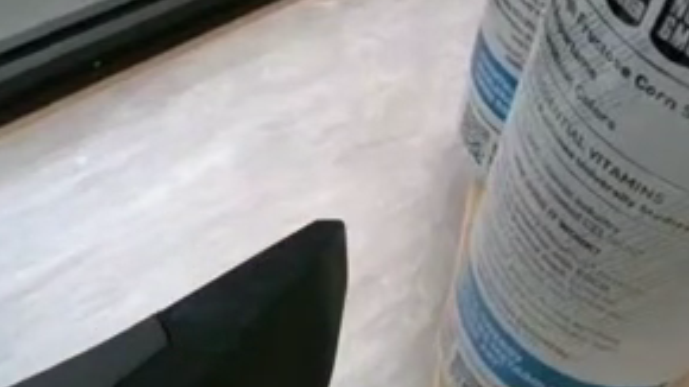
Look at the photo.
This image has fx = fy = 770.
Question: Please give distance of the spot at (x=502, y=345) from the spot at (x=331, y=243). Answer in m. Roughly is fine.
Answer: 0.07 m

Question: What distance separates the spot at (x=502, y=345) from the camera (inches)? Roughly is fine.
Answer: 6 in

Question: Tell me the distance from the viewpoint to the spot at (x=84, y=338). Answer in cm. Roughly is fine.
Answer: 25 cm

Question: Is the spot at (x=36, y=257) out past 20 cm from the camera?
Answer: Yes

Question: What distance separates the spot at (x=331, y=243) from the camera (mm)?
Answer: 100 mm

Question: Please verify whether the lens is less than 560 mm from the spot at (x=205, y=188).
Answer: Yes

